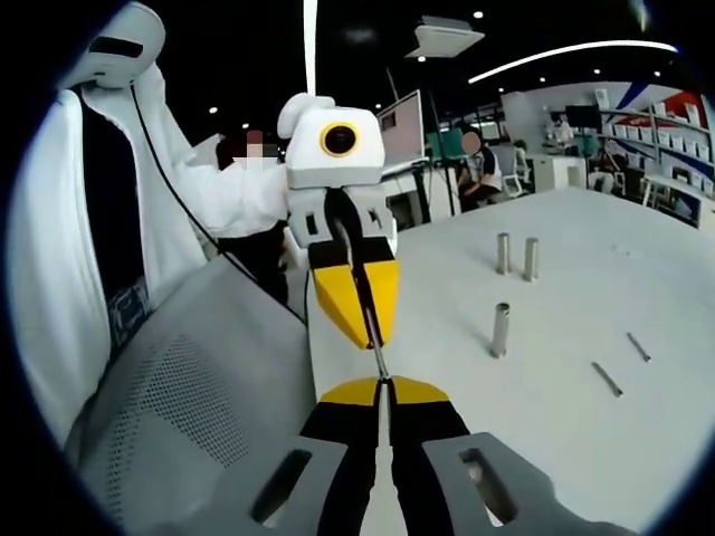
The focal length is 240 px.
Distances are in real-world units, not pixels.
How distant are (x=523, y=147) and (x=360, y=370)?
466.6 cm

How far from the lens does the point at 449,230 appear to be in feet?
1.821

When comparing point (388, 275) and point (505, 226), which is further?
point (505, 226)

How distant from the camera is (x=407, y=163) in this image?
25.87 inches

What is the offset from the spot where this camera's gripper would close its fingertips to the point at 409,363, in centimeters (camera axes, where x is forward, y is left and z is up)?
(11.2, -3.5, -3.5)

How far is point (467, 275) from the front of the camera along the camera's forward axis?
36.2 centimetres

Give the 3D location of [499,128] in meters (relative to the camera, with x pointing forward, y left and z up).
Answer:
(3.828, -2.726, 3.077)

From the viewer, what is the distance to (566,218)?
1.524ft

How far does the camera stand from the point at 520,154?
2663 millimetres

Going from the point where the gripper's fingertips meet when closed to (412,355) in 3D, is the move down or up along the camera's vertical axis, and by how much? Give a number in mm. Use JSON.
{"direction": "down", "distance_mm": 29}

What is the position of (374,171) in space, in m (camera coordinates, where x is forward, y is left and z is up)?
(0.171, -0.002, 0.078)

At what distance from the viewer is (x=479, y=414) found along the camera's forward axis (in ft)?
0.522

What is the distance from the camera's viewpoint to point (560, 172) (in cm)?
230.2

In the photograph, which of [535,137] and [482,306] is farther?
[535,137]

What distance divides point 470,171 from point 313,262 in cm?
254.5

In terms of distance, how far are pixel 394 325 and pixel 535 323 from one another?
18.0cm

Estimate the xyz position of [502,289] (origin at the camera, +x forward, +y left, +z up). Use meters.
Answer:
(0.303, -0.186, -0.025)

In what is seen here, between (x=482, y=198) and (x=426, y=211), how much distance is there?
159.8cm

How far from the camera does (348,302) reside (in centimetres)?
11.9

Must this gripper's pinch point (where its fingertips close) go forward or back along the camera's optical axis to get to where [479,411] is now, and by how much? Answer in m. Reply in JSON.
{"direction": "forward", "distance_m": 0.037}

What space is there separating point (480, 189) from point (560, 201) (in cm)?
170.7

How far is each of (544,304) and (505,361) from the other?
113 millimetres

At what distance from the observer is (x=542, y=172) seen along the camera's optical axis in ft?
8.162

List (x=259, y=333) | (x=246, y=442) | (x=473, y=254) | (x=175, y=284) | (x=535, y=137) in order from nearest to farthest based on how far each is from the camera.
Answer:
1. (x=246, y=442)
2. (x=175, y=284)
3. (x=259, y=333)
4. (x=473, y=254)
5. (x=535, y=137)

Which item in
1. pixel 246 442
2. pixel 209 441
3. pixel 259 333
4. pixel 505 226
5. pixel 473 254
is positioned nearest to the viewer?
pixel 209 441

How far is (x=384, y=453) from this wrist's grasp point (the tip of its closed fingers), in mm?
89

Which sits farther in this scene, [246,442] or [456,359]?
[456,359]
